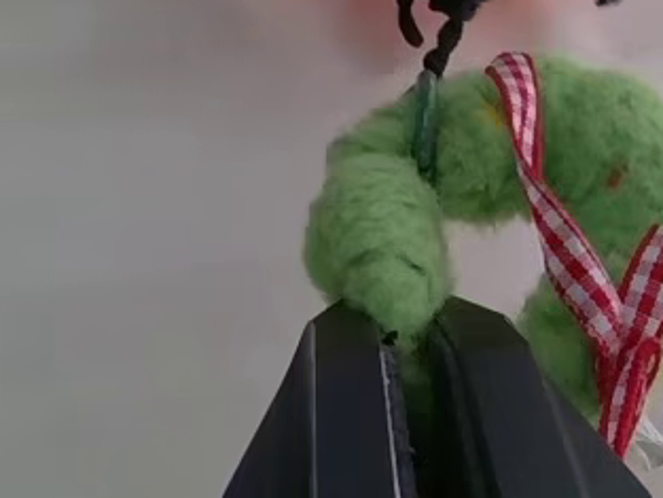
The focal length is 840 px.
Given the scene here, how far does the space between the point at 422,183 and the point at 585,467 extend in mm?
50

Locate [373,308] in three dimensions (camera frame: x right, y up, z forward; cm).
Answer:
(0.4, -0.6, 8.7)

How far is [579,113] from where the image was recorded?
0.374 feet

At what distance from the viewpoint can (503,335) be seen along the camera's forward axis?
82mm

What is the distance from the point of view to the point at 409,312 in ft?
0.28

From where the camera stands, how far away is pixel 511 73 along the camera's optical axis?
0.384ft

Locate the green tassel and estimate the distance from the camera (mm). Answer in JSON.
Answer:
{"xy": [496, 193], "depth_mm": 115}

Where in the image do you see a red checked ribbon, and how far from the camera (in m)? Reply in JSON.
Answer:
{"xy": [581, 268], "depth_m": 0.104}

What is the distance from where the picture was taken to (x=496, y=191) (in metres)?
0.12

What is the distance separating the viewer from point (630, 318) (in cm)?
10.1

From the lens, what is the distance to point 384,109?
0.12 m

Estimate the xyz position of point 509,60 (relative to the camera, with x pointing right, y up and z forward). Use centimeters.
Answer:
(2.5, 2.6, 11.9)

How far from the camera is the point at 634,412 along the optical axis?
0.325ft
